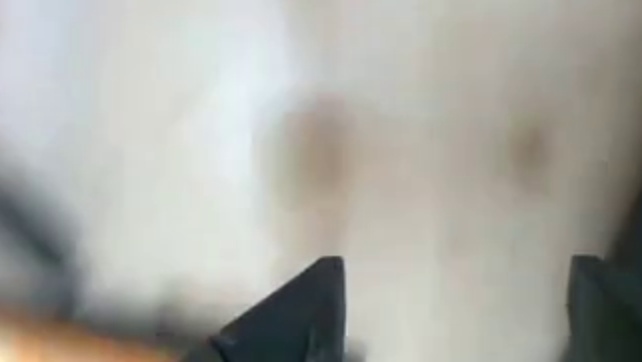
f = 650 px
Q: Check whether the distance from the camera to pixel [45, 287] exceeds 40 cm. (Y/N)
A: N
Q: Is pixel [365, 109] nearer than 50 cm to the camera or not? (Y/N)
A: Y
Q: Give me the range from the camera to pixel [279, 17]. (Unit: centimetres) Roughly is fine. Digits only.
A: 21
